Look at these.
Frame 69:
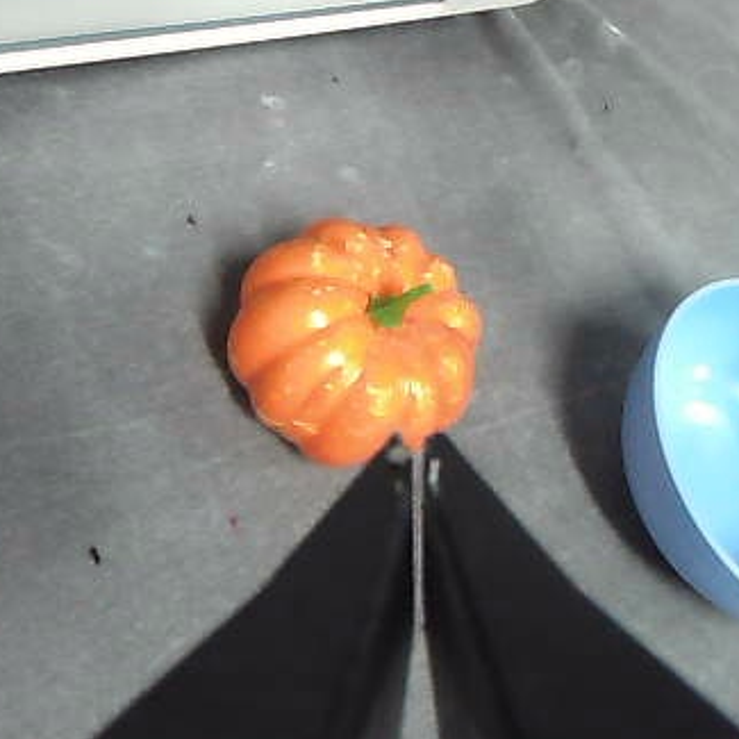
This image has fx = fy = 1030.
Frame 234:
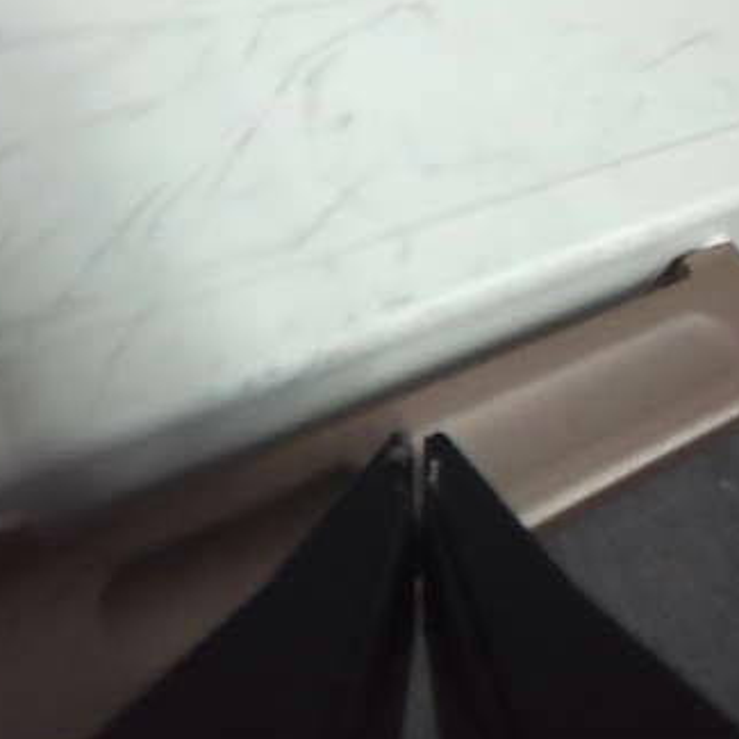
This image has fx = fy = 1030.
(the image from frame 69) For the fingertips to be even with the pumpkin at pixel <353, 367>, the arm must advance 179 millimeters.
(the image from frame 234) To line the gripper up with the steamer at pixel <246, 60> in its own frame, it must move 40 millimeters up.
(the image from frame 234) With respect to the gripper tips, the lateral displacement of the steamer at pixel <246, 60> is 26 millimeters left.
